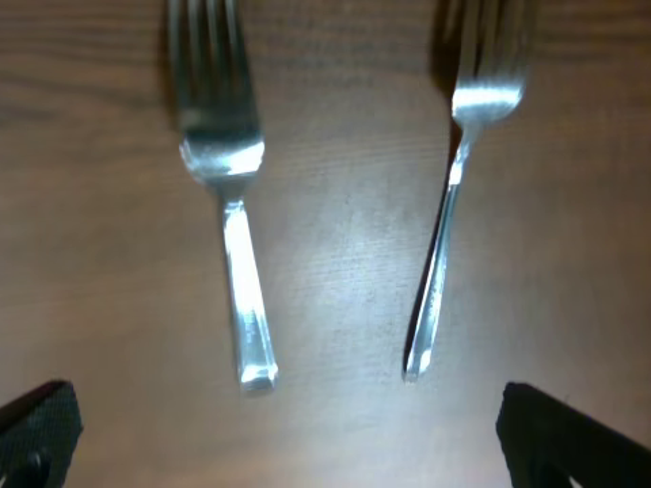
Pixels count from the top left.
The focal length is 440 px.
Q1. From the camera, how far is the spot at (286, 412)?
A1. Approx. 24.6 cm

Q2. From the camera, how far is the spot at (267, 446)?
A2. Approx. 25.9 cm

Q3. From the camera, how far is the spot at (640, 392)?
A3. Approx. 31.1 cm

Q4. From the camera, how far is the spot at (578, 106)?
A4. Approx. 18.4 cm

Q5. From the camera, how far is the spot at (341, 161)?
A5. Approx. 17.3 cm

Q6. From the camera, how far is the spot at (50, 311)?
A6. Approx. 17.8 cm

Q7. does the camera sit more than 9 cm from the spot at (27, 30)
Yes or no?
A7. Yes

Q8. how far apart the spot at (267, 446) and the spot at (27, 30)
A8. Approx. 23.6 cm

